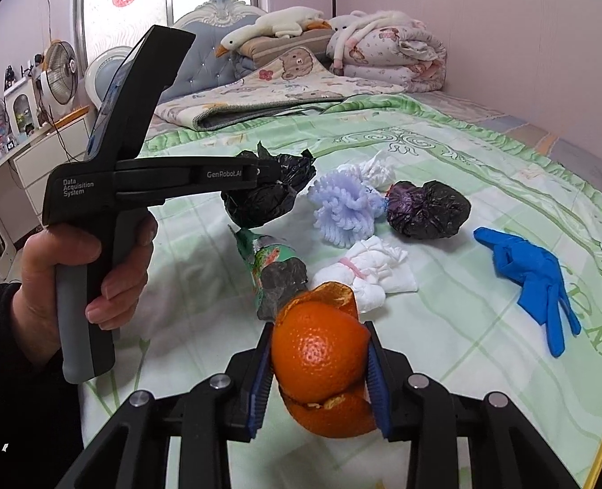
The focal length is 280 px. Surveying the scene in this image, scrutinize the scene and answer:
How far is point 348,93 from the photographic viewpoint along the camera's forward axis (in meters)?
0.877

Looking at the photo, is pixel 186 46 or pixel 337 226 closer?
pixel 186 46

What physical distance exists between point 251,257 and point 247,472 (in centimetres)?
13.9

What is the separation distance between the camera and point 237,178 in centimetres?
15.4

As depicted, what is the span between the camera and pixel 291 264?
0.584 ft

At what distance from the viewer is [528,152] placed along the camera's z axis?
54.2 cm

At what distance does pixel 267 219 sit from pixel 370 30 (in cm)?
152.5

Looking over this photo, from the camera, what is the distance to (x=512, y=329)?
0.545 feet

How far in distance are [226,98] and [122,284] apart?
3.615 feet

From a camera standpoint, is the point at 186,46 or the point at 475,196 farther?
the point at 475,196

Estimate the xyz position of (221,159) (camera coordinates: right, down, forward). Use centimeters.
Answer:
(-4.4, -4.7, 14.0)

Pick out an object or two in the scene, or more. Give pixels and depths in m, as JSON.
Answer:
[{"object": "lilac fluffy ball", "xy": [345, 213], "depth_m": 0.247}, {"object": "orange peel", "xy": [321, 362], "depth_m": 0.088}, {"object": "white tissue wad", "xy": [372, 273], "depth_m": 0.193}, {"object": "green snack wrapper", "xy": [269, 264], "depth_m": 0.174}, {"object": "blue glove", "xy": [528, 278], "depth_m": 0.186}]

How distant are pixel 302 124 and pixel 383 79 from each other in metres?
0.954

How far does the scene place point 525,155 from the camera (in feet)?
1.722

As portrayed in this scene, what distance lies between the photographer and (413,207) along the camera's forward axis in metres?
0.245

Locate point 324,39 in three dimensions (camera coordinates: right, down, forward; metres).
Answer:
(0.121, -1.303, 1.375)

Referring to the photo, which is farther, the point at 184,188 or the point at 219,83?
the point at 219,83

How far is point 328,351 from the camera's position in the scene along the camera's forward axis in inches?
3.57
